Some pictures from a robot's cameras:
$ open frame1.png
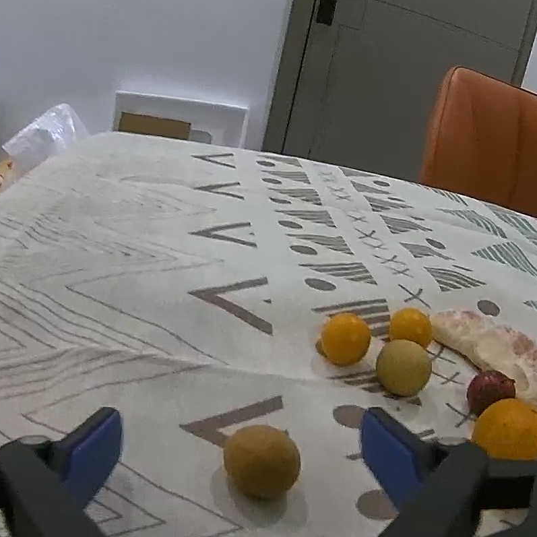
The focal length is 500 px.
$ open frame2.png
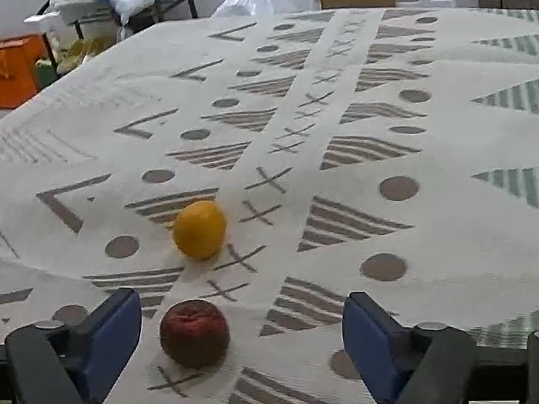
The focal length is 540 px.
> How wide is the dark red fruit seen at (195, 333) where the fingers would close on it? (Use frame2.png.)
approx. 2.5 cm
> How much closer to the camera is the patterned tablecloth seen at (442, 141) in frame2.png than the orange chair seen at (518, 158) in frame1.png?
52.5 cm
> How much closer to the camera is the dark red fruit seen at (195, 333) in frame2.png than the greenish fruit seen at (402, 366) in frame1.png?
3.8 cm
